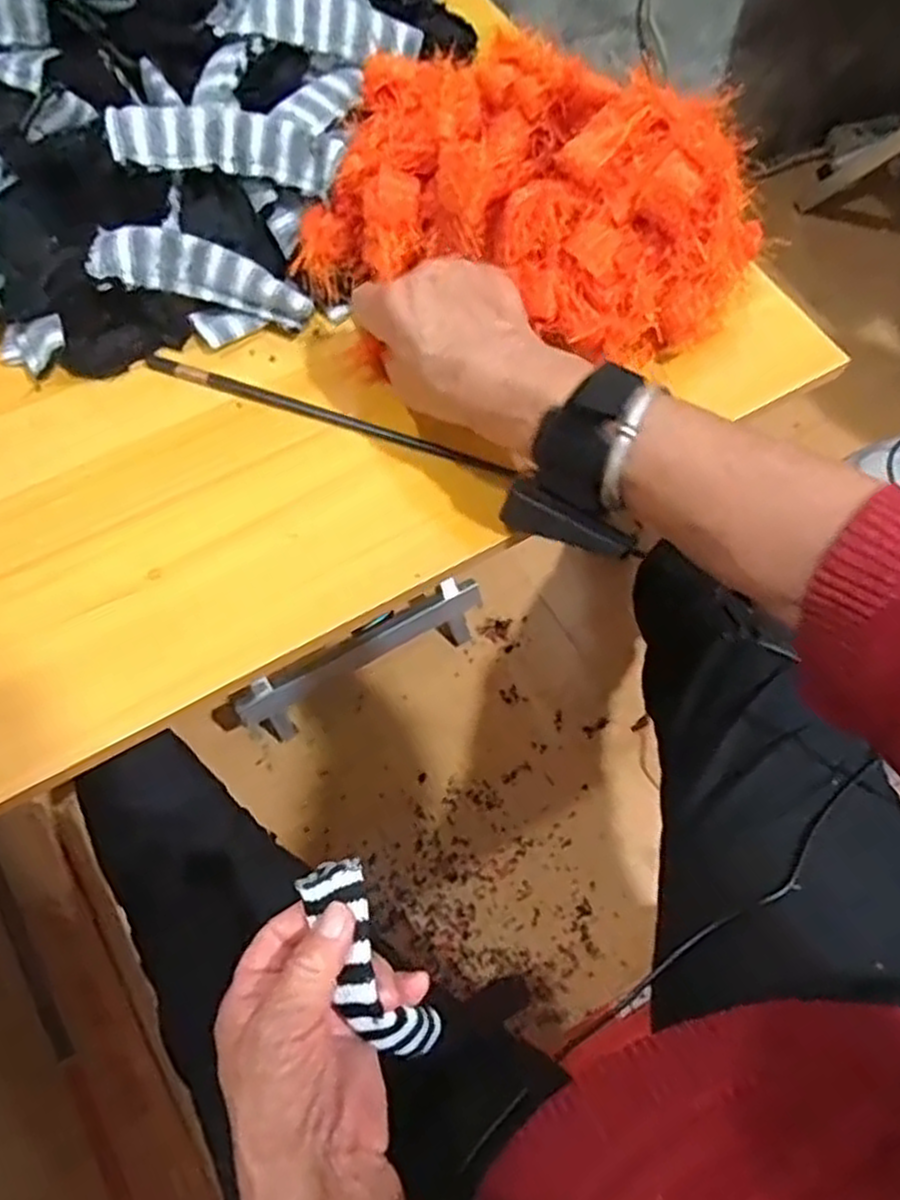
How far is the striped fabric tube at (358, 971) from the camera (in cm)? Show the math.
Endpoints: (317, 866), (417, 1058)
Real size ≈ 10.0 cm
Size in pixels = √((417 − 317)² + (1058 − 866)²) = 216 px
Focal length ≈ 790 px
Depth = focal length × real size / size in pixels = 790 × 10.0 / 216 = 36.6 cm
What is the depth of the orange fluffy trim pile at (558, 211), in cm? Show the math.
Endpoints: (344, 154), (761, 244)
Real size ≈ 23.3 cm
Size in pixels = √((761 − 344)² + (244 − 154)²) = 427 px
Depth = focal length × real size / size in pixels = 790 × 23.3 / 427 = 43.1 cm
